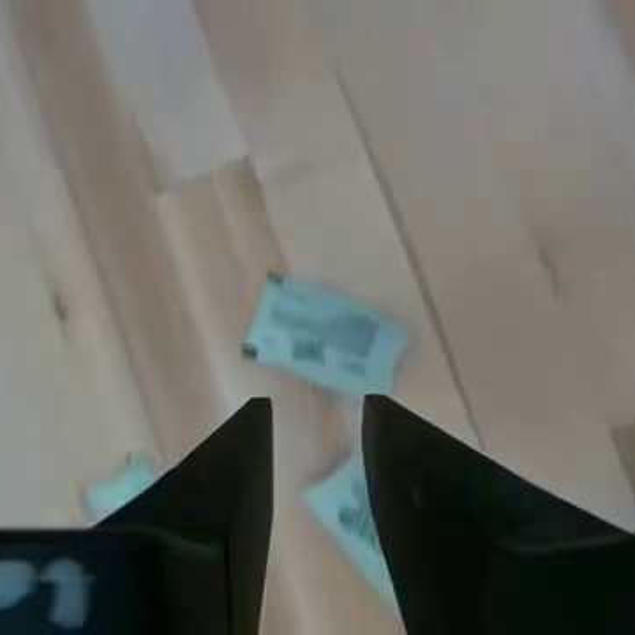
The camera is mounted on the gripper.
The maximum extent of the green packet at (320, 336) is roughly 0.06 metres.
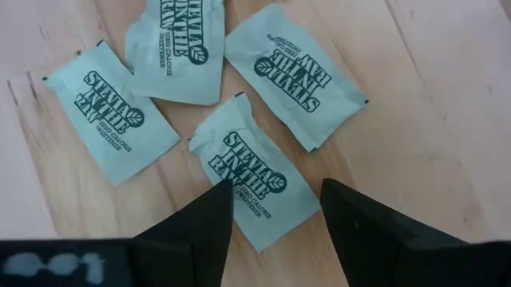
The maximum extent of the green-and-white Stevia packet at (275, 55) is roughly 0.06 metres.
